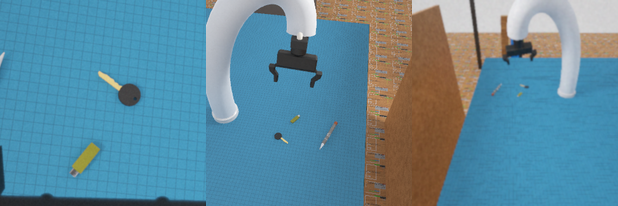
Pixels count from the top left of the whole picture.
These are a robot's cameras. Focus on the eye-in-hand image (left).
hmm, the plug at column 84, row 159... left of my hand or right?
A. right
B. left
B
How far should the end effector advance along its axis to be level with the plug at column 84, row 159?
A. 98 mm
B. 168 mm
B
